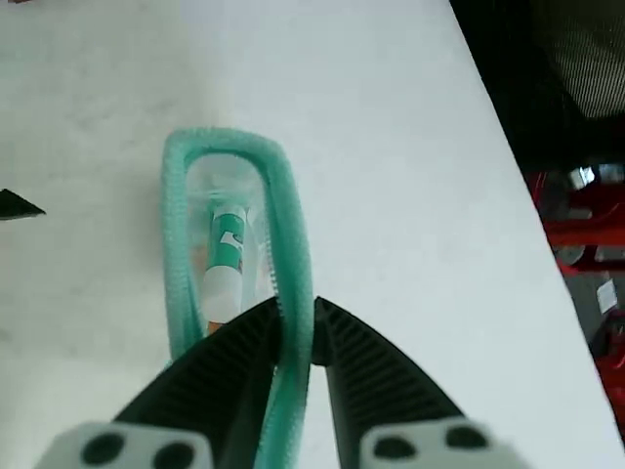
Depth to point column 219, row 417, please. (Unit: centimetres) Roughly 8.1cm from the viewpoint.
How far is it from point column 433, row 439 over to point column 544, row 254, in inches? ~18.2in
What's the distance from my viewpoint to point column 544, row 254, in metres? Point column 544, row 254 sits about 0.481m away.
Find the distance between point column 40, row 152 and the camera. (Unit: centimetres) About 27.3cm.
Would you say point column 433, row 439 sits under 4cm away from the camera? no
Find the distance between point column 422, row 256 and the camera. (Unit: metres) 0.406m or so.
